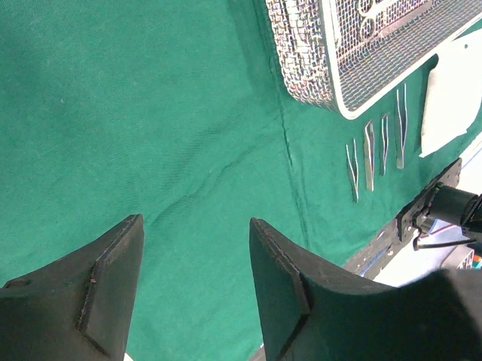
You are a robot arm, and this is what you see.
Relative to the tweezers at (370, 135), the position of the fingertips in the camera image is lower.
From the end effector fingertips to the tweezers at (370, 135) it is 14.5 in.
